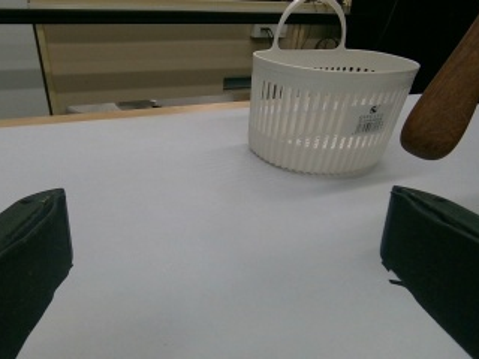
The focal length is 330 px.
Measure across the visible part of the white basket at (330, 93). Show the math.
Physical span ~ 14.7 cm
Opposite edges: (253, 62), (396, 120)
Span in the image = sqrt((396 - 253)**2 + (120 - 62)**2) = 154 px
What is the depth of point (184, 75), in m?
1.521
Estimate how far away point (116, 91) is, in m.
1.450
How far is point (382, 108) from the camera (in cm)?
28.8
